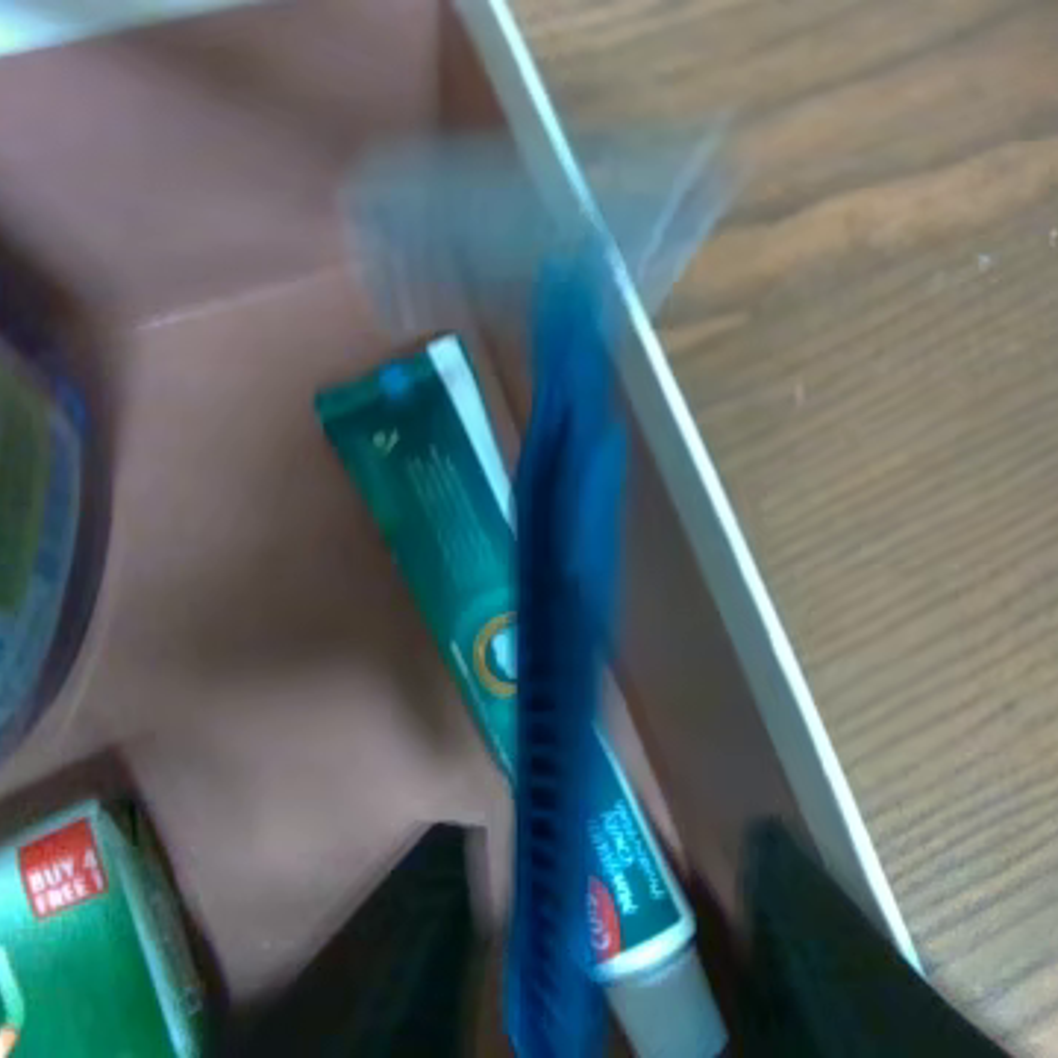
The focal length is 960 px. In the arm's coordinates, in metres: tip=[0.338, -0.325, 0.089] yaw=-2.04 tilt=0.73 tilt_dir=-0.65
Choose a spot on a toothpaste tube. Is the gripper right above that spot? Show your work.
Toothpaste tube: pixel (407, 421)
Where the gripper would land: (501, 827)
Gap right in the picture ≈ -0.021 m
Gap up in the picture ≈ 0.078 m
Picture right, in the arm's axes = (cos(yaw), sin(yaw)) = (cos(-2.04), sin(-2.04)) = (-0.452, -0.892)
Picture up, in the arm's axes = (-sin(yaw), cos(yaw)) = (0.892, -0.452)
Move = gap right · picture right + gap up · picture up = -0.021 · (-0.452, -0.892) + 0.078 · (0.892, -0.452) = (0.079, -0.017) m
New position = tip + move = (0.338, -0.325) + (0.079, -0.017) = (0.417, -0.342) m
Length of the move = √(0.079² + (-0.017)²) = 0.081 m
Lined up (within 0.02 m)? 0.081 ≥ 0.02, so no
